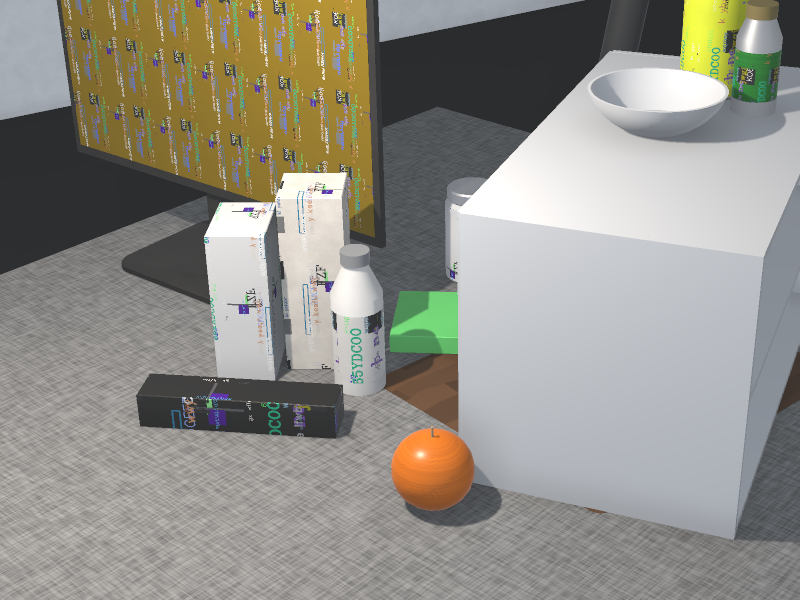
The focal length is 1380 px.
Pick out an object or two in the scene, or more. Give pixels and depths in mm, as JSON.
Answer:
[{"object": "monitor", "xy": [228, 106], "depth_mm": 1583}]

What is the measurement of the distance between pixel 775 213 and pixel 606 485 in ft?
0.916

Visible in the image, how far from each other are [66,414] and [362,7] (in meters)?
0.511

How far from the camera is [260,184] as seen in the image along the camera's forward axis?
1.598 m

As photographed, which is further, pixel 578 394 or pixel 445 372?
pixel 445 372

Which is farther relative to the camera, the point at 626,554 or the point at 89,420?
the point at 89,420

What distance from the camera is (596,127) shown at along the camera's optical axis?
1337 millimetres

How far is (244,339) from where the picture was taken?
4.691ft

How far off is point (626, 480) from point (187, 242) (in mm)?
749

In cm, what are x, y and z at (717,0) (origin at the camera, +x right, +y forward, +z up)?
(30.9, 134.6, 29.2)

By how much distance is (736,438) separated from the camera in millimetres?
1149

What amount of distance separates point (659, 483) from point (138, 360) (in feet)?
1.966

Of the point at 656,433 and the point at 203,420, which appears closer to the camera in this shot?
the point at 656,433

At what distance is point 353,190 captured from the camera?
1.505 meters

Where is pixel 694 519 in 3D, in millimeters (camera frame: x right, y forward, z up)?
(256, 1200, -191)

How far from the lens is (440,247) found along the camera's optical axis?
1.739 m

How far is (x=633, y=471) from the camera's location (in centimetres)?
120.3

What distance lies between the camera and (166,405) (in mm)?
1363
